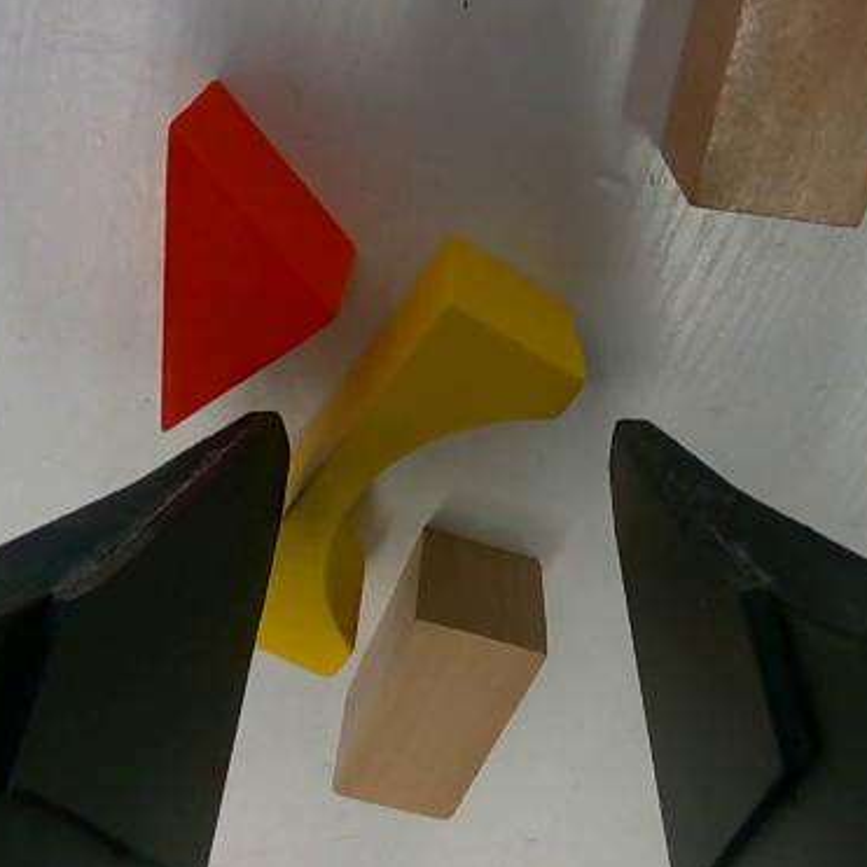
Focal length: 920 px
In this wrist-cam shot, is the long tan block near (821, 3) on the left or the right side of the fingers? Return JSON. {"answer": "right"}
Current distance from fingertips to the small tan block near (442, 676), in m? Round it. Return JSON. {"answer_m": 0.05}
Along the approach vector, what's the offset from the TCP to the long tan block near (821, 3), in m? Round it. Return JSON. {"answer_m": 0.02}
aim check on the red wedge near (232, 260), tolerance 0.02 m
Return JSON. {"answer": false}
